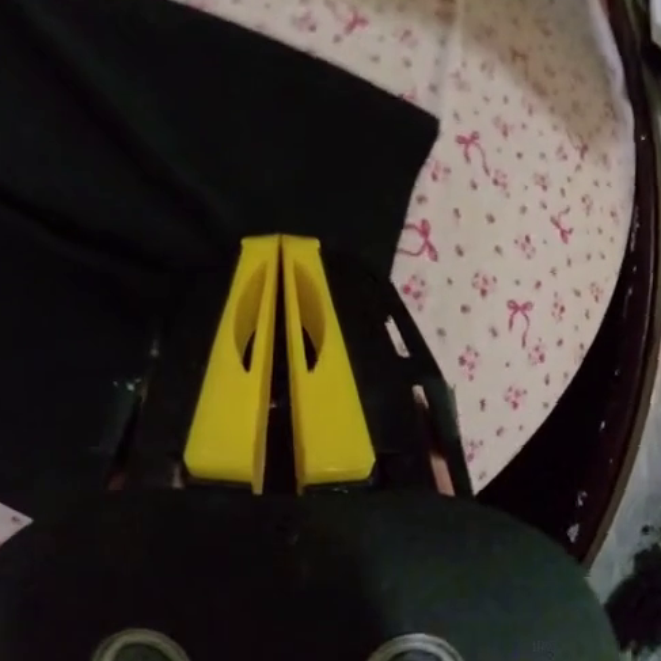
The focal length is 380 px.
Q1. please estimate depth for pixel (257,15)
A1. 20.9 cm.

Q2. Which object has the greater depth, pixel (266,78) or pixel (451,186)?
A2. Pixel (451,186).

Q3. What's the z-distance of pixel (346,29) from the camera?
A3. 23.4 cm.

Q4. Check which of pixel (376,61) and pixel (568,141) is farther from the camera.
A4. Pixel (568,141).

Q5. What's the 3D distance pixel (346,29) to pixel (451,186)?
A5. 15.0 cm.

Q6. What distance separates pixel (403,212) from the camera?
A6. 24.9 cm.

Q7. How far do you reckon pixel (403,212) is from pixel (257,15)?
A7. 18.4 cm.

